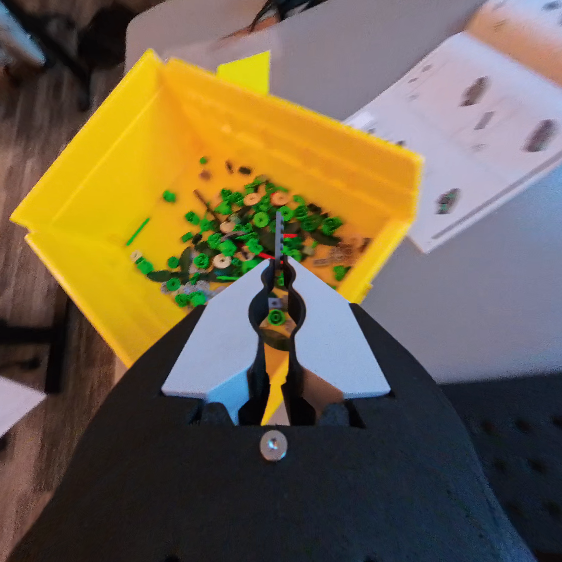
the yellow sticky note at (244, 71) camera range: 13.2 inches.
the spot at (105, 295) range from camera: 8.0 inches.
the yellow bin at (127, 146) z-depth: 10.1 inches.
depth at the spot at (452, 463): 2.0 inches.
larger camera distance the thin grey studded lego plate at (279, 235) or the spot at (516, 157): The spot at (516, 157).
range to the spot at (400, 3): 11.6 inches.
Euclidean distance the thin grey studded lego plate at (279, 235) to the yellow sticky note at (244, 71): 12.8 inches.
